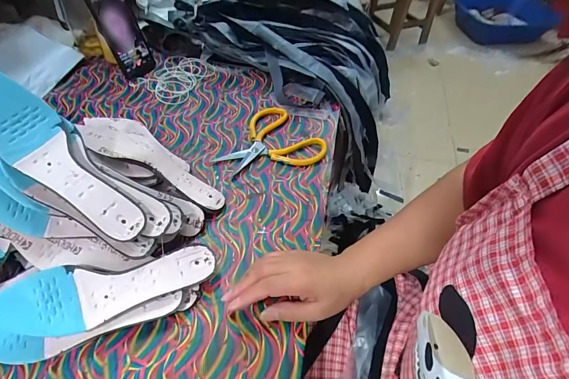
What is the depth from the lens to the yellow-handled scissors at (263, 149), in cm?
56.9
